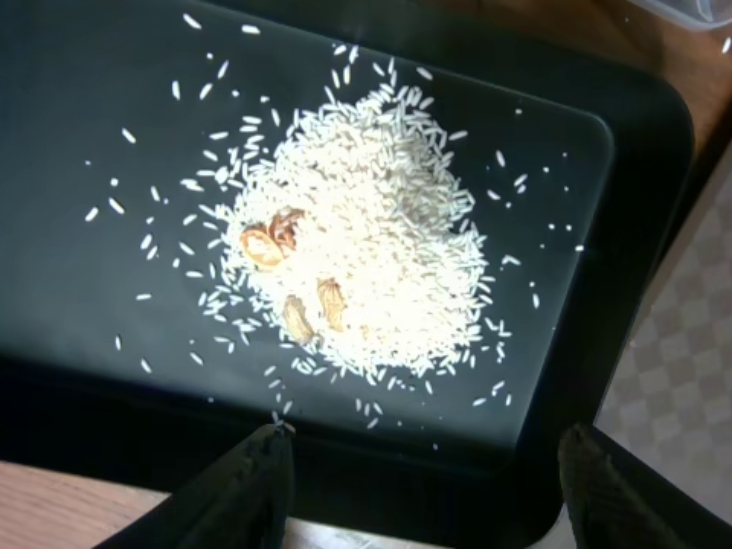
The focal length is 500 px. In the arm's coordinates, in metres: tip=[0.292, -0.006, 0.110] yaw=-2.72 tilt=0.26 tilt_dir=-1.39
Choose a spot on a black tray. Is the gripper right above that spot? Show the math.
Black tray: pixel (58, 409)
Going straight down, the gripper lands at: (404, 303)
Offset right in the picture ≈ -0.144 m
Offset up in the picture ≈ -0.044 m
Picture right, in the arm's axes = (cos(yaw), sin(yaw)) = (cos(-2.72), sin(-2.72)) = (-0.912, -0.409)
Picture up, in the arm's axes = (-sin(yaw), cos(yaw)) = (0.409, -0.912)
Move = offset right × picture right + offset up × picture up = -0.144 × (-0.912, -0.409) + (-0.044) × (0.409, -0.912) = (0.113, 0.099) m
Goal = tip + move = (0.292, -0.006) + (0.113, 0.099) = (0.405, 0.093) m
Length of the move = √(0.113² + 0.099²) = 0.150 m
Lined up (within 0.02 m)? 0.150 ≥ 0.02, so no
